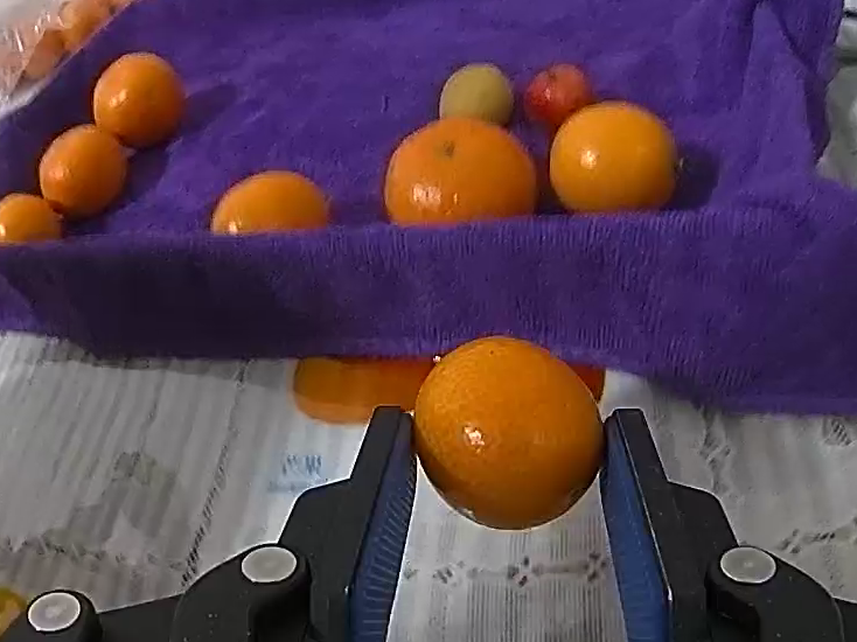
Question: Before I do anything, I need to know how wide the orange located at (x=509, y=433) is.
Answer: A grasp on the orange located at (x=509, y=433) requires a jaw opening of about 3.1cm.

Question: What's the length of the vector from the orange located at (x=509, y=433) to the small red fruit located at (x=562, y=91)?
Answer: Measured in 3D, the distance from the orange located at (x=509, y=433) to the small red fruit located at (x=562, y=91) is 13.9cm.

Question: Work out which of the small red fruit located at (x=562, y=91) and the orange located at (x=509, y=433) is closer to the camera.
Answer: Depth-wise, of the small red fruit located at (x=562, y=91) and the orange located at (x=509, y=433), the nearer is the orange.

